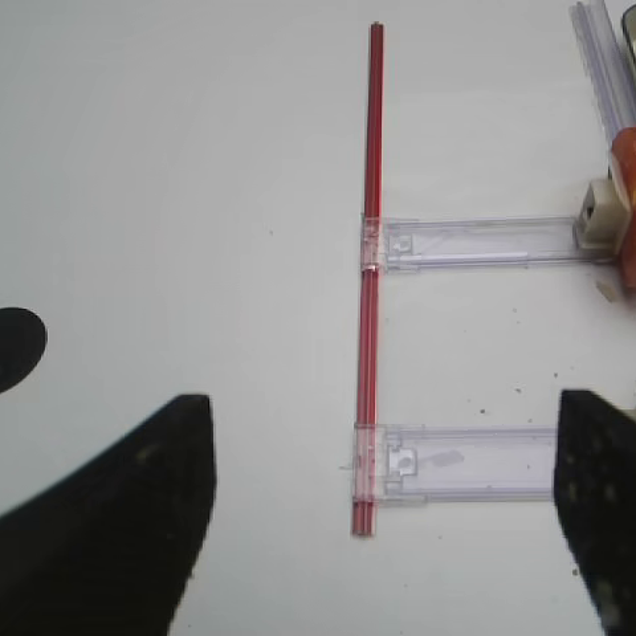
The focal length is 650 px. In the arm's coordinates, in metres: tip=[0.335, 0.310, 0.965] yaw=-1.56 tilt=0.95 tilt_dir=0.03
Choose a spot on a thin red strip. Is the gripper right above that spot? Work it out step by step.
Thin red strip: at (366, 411)
Going straight down, the gripper lands at: (396, 602)
Offset right in the image ≈ -0.013 m
Offset up in the image ≈ 0.093 m
Image right, in the arm's axes = (cos(yaw), sin(yaw)) = (cos(-1.56), sin(-1.56)) = (0.011, -1.000)
Image up, in the arm's axes = (-sin(yaw), cos(yaw)) = (1.000, 0.011)
Move = offset right × image right + offset up × image up = -0.013 × (0.011, -1.000) + 0.093 × (1.000, 0.011) = (0.093, 0.014) m
Goal = tip + move = (0.335, 0.310) + (0.093, 0.014) = (0.428, 0.324) m
Length of the move = √(0.093² + 0.014²) = 0.094 m
Lined up (within 0.02 m)? 0.094 ≥ 0.02, so no
